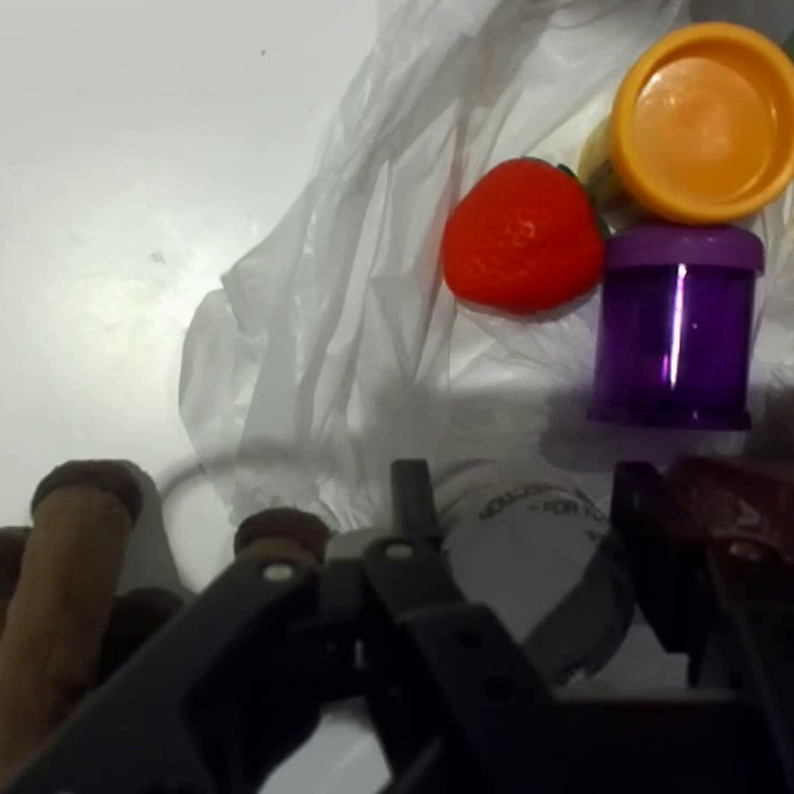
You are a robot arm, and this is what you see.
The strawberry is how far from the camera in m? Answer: 0.223
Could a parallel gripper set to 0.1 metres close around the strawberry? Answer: yes
